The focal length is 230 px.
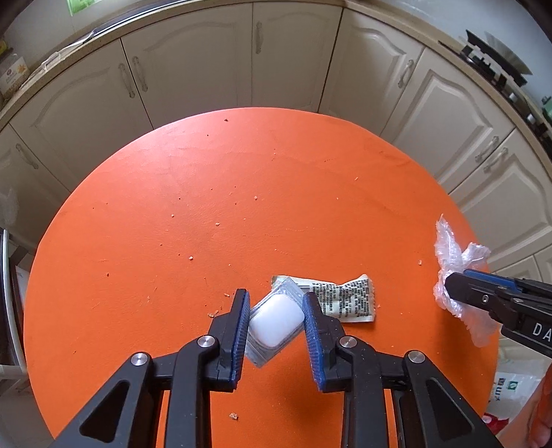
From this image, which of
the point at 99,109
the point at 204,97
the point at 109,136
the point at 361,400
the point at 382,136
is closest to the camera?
the point at 361,400

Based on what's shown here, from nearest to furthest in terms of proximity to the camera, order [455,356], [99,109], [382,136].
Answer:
[455,356] < [99,109] < [382,136]

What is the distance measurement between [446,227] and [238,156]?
20.7 centimetres

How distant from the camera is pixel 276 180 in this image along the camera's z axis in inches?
8.35

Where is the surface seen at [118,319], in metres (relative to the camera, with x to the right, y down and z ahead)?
(-0.131, 0.076, 0.146)

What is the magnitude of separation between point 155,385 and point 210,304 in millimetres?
102

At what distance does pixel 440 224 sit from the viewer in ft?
0.551

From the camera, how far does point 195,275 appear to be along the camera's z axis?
6.66 inches

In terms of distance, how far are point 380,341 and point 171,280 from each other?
6.88 inches

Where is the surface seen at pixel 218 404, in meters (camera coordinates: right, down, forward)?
(-0.042, 0.131, 0.127)

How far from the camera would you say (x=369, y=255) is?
18.6 cm

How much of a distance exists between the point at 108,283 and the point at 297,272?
164mm

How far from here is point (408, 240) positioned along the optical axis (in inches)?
7.69

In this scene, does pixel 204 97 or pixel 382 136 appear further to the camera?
pixel 382 136

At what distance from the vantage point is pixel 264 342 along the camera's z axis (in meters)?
0.104

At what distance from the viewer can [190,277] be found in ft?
0.551

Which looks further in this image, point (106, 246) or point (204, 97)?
point (204, 97)

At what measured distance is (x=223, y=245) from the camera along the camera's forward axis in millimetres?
181

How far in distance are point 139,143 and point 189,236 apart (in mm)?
147

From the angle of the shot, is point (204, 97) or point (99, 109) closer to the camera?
point (99, 109)

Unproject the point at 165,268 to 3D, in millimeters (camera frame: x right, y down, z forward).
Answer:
(-90, 35, 169)

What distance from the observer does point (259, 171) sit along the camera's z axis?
215 millimetres

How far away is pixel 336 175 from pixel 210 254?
5.48 inches
